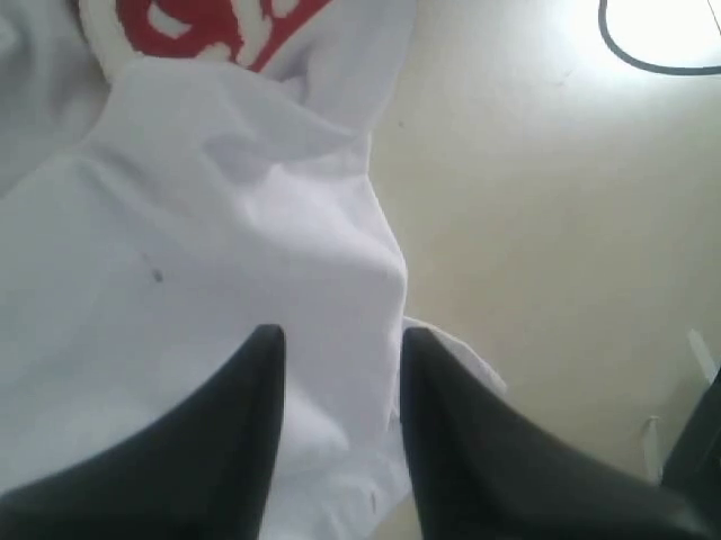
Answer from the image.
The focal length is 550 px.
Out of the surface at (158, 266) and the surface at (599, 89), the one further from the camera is the surface at (599, 89).
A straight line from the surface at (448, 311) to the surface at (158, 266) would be 174 millimeters long.
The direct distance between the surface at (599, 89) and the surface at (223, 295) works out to 358 millimeters.
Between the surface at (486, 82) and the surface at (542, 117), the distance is 58 millimeters.
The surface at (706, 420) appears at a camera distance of 464 millimeters.
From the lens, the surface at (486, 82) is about 388 millimeters away.
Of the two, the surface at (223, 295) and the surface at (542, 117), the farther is the surface at (542, 117).
